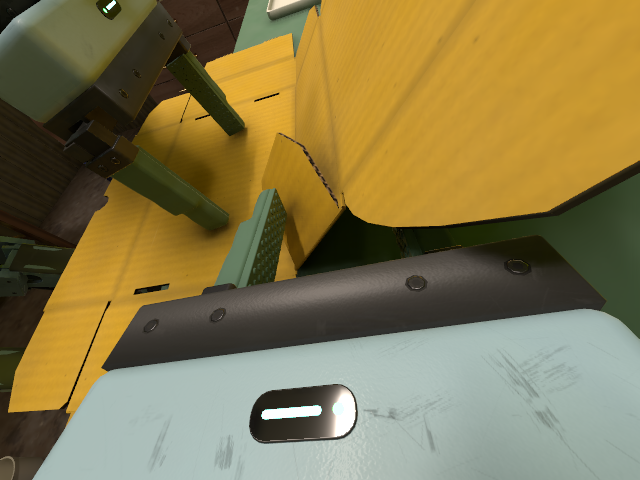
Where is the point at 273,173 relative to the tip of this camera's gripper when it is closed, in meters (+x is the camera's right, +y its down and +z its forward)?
(-0.035, -0.015, 0.019)

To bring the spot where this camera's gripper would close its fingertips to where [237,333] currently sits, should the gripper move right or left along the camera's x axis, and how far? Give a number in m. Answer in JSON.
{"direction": "left", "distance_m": 0.025}

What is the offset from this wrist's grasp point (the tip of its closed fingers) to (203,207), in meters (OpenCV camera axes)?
(-0.087, 0.006, 0.033)

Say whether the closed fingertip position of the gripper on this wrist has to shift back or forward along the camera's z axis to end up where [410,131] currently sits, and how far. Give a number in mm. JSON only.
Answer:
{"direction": "back", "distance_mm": 71}

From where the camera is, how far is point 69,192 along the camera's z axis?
1.979 m

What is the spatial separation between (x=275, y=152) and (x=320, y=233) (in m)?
0.064

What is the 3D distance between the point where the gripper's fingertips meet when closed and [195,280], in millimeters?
116

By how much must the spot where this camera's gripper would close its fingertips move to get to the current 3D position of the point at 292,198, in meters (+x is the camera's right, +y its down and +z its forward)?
(-0.021, 0.004, 0.004)

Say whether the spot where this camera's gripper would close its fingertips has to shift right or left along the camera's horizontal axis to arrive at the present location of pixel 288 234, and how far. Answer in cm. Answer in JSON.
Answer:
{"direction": "left", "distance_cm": 2.5}

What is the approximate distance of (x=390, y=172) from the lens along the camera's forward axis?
3.32 inches

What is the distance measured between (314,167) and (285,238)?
58mm

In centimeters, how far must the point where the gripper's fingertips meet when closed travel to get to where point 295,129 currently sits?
12.6

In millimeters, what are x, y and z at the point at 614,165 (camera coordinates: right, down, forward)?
(39, -10, 34)

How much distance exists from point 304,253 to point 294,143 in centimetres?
6.2

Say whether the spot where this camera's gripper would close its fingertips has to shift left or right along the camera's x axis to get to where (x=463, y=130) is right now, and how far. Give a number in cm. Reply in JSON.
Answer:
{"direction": "right", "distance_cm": 2.8}

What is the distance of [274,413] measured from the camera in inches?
1.76

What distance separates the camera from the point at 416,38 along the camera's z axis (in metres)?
0.085

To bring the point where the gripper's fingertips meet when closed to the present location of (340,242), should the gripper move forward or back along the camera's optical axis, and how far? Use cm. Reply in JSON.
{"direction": "forward", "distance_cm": 2.4}

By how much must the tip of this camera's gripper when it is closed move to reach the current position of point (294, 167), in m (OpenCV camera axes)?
(-0.019, -0.012, -0.005)

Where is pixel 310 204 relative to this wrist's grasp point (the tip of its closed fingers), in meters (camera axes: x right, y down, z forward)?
(-0.010, 0.010, -0.012)
